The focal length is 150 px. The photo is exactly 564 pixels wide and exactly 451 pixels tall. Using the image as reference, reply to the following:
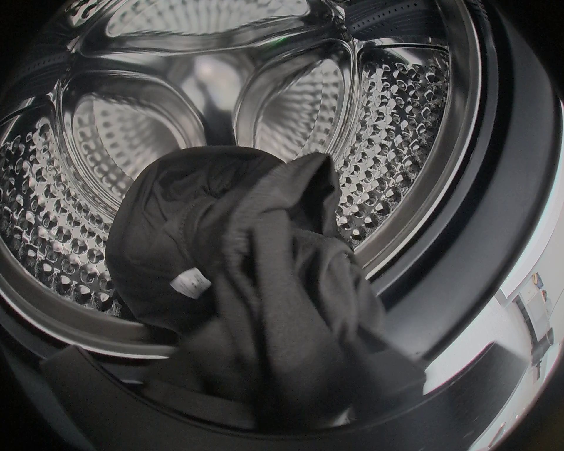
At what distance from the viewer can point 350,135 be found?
262 mm

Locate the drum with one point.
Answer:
[117,136]

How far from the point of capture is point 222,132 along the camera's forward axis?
0.533 feet

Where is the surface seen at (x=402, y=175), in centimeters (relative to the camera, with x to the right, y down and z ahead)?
(18.0, -7.5, 18.5)

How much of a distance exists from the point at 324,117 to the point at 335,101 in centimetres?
4.4

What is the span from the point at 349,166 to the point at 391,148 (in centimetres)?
8.8

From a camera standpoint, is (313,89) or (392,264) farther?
(313,89)

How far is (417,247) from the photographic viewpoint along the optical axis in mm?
80

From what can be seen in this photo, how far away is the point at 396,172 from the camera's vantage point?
193mm

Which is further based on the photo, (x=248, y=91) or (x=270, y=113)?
(x=270, y=113)

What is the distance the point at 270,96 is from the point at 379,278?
243mm

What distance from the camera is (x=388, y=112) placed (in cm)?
18.0

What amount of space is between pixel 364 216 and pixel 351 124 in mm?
188

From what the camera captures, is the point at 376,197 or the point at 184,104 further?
the point at 376,197

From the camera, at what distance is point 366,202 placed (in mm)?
233

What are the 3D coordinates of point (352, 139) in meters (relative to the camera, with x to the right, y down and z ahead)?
(0.141, -0.169, 0.259)

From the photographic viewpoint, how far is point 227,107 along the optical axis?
14.6 centimetres

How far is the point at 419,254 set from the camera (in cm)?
7.8
